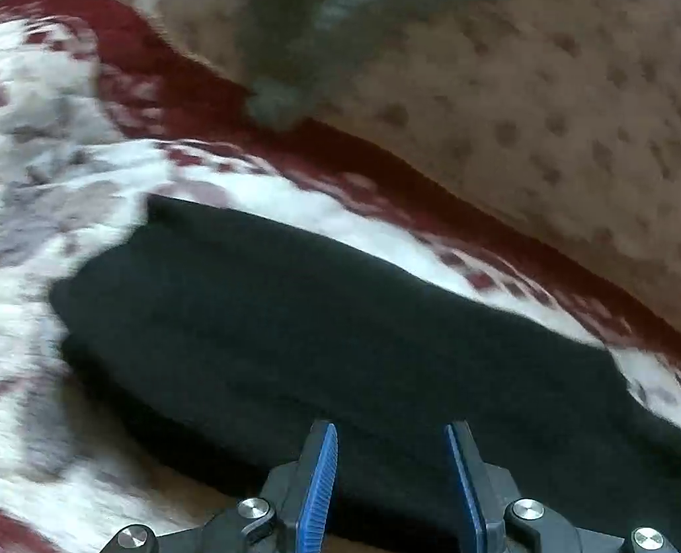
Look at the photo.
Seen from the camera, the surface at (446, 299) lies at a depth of 21.5 centimetres.
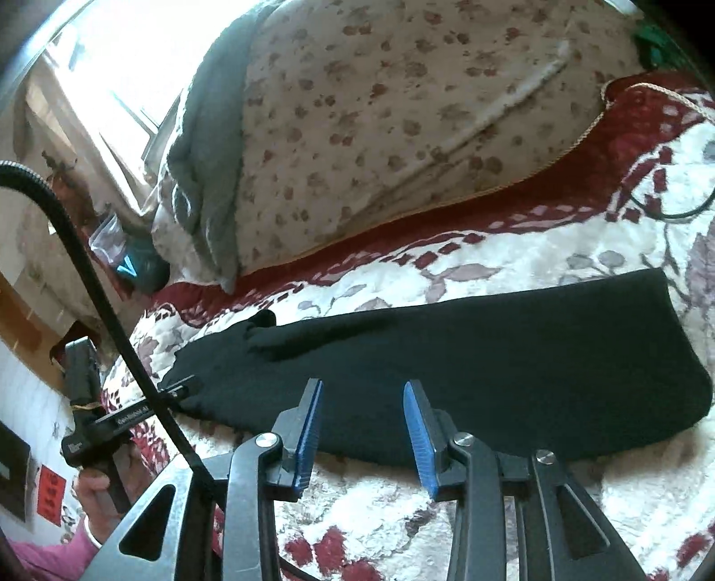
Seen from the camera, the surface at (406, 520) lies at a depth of 11.1 centimetres.
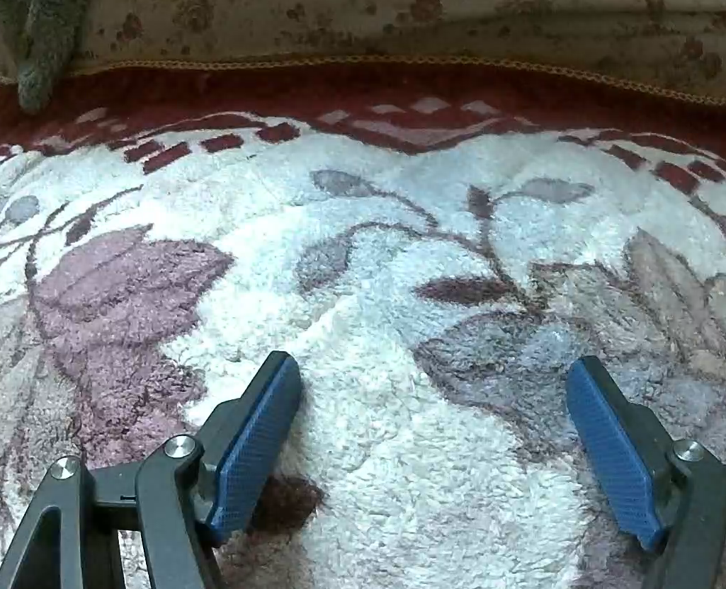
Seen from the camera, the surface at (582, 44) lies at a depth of 25.4 centimetres.
